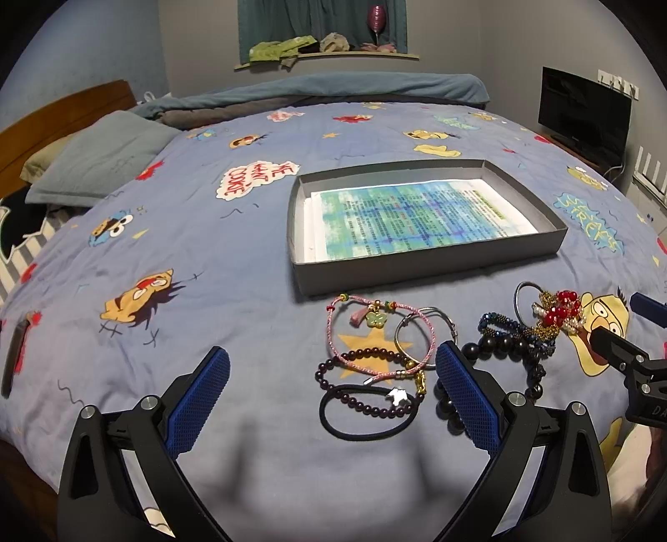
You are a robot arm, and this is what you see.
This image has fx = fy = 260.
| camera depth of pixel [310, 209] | 321 millimetres. |
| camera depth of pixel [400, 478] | 118 millimetres. |
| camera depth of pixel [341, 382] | 165 millimetres. |
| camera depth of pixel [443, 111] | 782 millimetres. |
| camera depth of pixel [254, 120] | 818 millimetres. |
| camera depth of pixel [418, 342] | 178 millimetres. |
